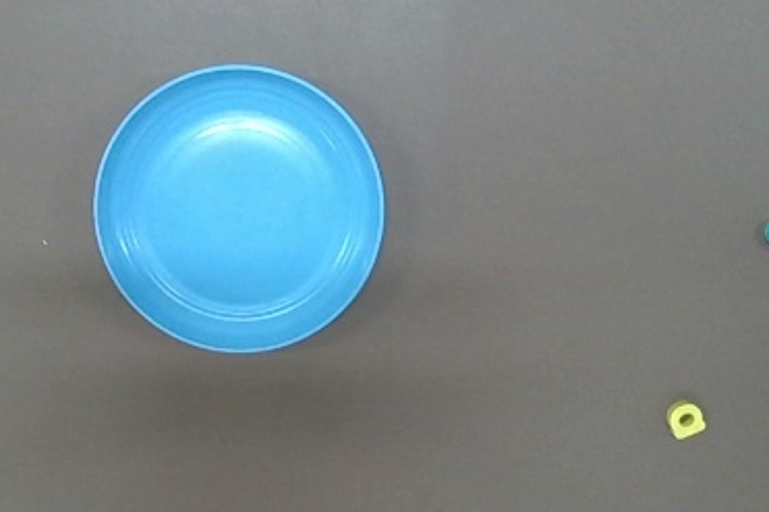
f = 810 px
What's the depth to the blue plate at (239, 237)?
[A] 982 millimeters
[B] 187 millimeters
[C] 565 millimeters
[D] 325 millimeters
[C]

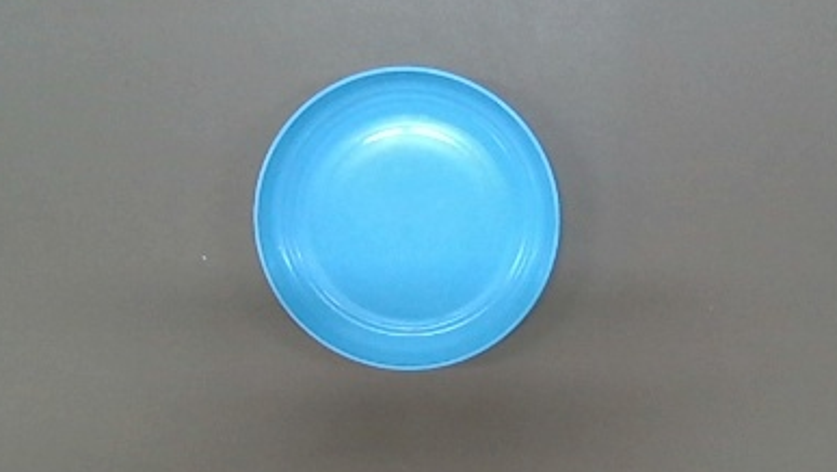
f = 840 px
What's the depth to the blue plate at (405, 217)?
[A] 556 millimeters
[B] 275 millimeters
[A]

